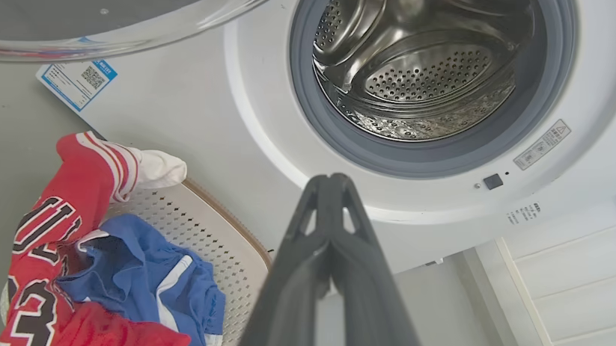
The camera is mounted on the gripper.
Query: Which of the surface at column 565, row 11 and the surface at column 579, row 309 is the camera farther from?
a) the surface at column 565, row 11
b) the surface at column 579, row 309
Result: b) the surface at column 579, row 309
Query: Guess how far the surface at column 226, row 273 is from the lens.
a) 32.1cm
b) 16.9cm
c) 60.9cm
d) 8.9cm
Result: c) 60.9cm
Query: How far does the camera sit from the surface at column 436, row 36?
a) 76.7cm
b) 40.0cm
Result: a) 76.7cm
